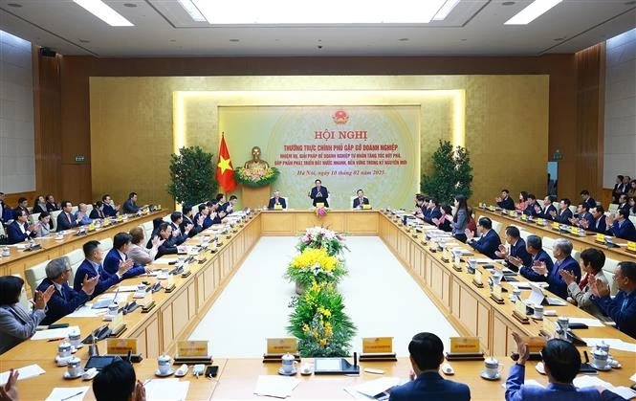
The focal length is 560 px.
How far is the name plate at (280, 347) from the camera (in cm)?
324.6
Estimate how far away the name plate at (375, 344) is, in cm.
324.4
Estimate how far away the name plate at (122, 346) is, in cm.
318.8
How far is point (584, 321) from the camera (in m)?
3.740
